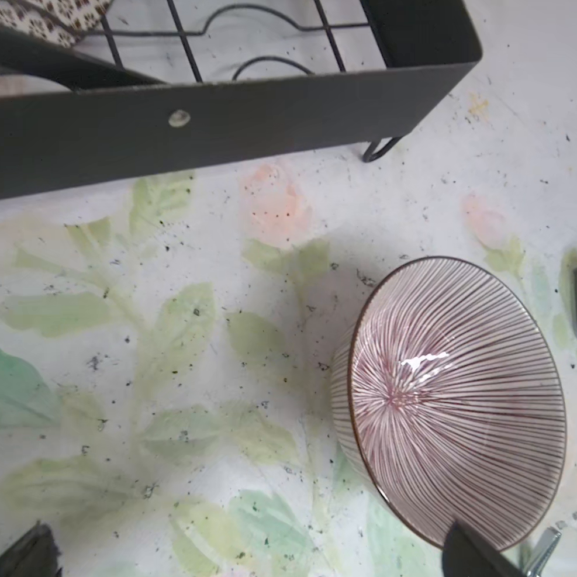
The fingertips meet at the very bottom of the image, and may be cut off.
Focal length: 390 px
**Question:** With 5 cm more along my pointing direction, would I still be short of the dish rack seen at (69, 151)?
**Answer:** Yes

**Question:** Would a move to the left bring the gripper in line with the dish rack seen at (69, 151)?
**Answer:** Yes

